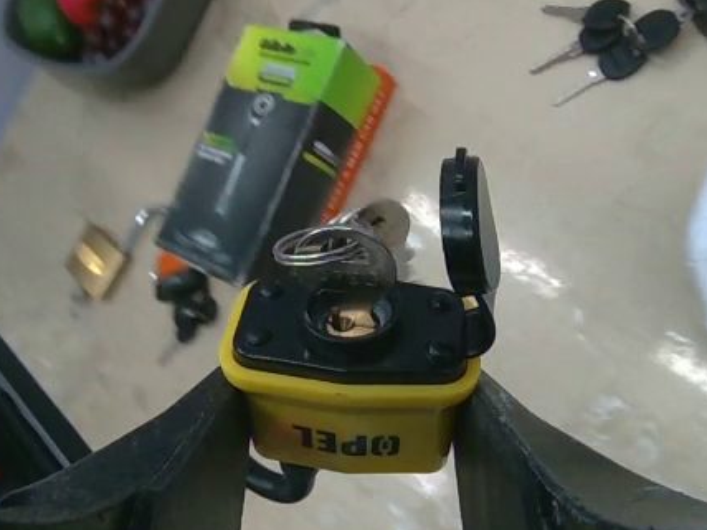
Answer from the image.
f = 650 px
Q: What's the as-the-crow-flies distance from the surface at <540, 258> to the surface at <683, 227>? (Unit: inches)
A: approx 3.4 in
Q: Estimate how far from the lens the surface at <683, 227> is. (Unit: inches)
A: Roughly 15.1 in.
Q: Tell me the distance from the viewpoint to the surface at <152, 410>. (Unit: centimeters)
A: Its depth is about 55.5 cm.
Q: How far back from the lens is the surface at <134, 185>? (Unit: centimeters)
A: Estimated at 63.4 cm.
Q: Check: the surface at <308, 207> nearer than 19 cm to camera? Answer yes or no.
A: no
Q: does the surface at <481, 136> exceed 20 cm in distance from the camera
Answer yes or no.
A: yes
